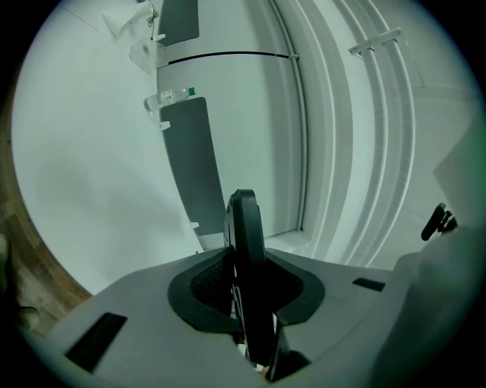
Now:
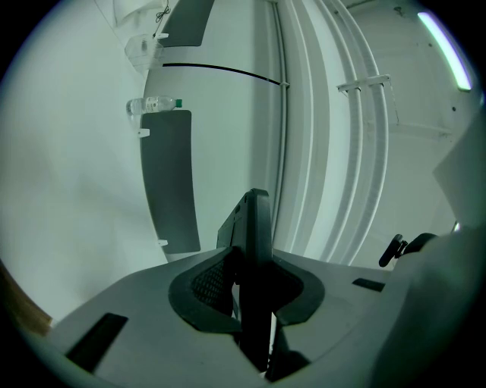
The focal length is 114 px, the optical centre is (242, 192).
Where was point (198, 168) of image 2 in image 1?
[221, 152]
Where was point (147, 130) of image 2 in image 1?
[167, 122]
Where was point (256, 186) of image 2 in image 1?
[281, 166]
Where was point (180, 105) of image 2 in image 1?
[193, 93]
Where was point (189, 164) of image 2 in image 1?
[211, 149]
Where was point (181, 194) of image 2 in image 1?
[207, 178]
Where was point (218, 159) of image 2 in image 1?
[240, 141]
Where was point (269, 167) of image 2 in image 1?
[294, 145]
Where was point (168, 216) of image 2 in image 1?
[197, 200]
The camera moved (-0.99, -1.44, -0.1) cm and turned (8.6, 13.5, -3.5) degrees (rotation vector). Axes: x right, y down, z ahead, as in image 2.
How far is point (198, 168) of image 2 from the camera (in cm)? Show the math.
Match in image 1: (221, 152)
Lens distortion: small
Corrected for the turn = (221, 152) rotated by (-8.6, -13.5, 3.5) degrees = (195, 166)
Parallax in x = 195 - 198 = -3 px, too small to triangulate
Estimated depth: about 85.5 cm
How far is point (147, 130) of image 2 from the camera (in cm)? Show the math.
Match in image 1: (167, 122)
Lens distortion: too large to triangulate
Estimated depth: about 40.7 cm
